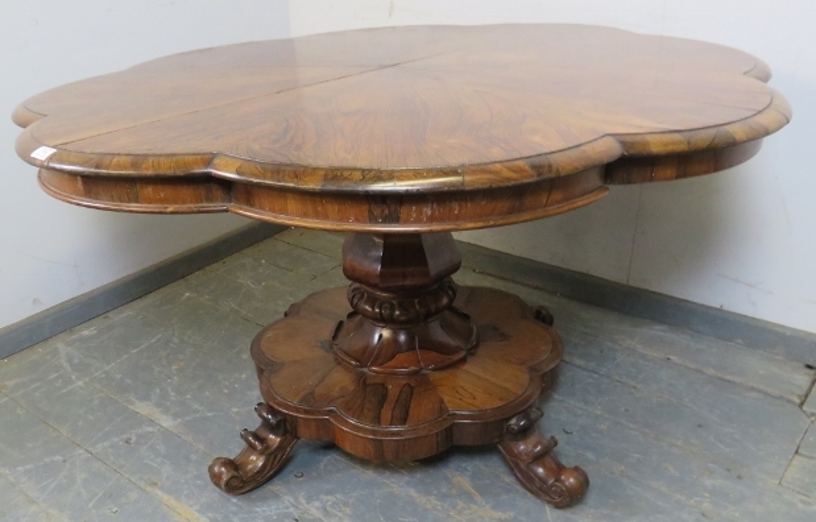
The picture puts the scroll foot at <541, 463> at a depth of 1.96 m.
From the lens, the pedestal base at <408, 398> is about 2.02 m away.
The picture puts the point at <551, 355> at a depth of 2.17 m.
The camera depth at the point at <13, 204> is 2.45 m.
